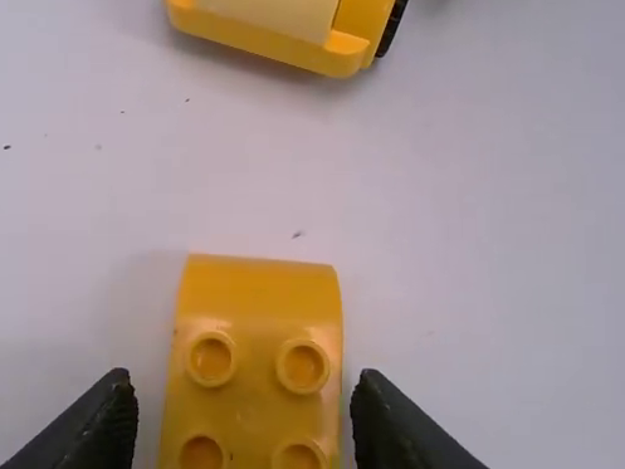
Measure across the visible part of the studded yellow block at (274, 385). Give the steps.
True size ~ 3.2 cm
Opposite edges: (167, 385), (340, 386)
Size in pixels = sqrt((340 - 167)**2 + (386 - 385)**2) = 173 px
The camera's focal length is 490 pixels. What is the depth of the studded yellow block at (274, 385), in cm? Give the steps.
Depth = focal length * true size / size in pixels = 490 * 3.2 / 173 = 9.1 cm
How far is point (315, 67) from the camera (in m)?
0.121
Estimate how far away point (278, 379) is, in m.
0.087
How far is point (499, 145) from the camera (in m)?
0.129
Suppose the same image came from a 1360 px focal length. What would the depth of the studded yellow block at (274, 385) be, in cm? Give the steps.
Depth = focal length * true size / size in pixels = 1360 * 3.2 / 173 = 25.2 cm
